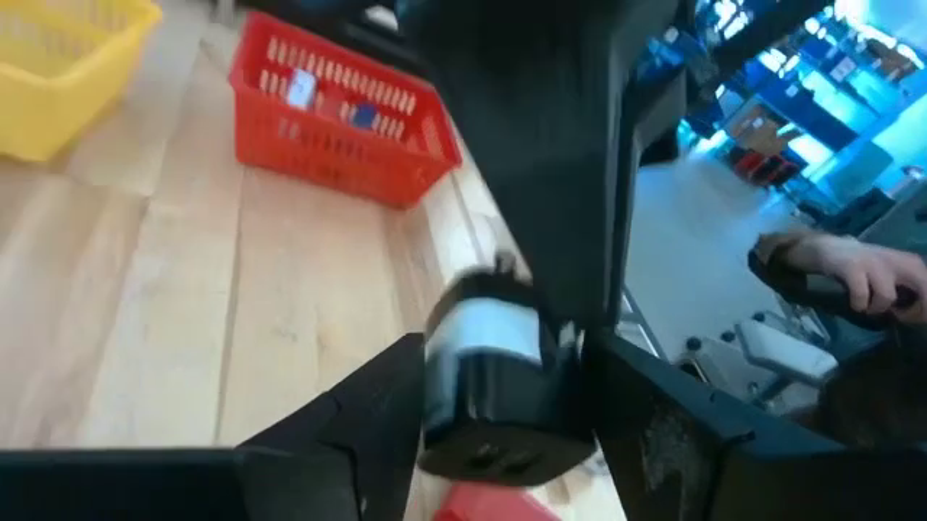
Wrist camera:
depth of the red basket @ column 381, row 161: 31.3 cm
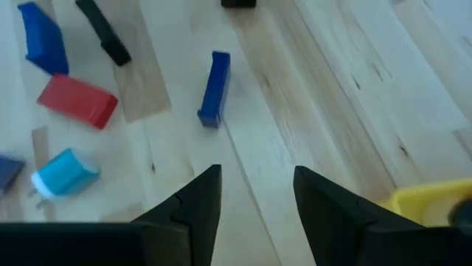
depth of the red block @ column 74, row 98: 21.9 cm
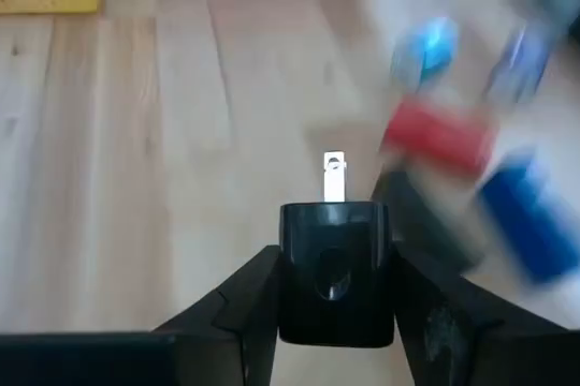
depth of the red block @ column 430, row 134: 21.2 cm
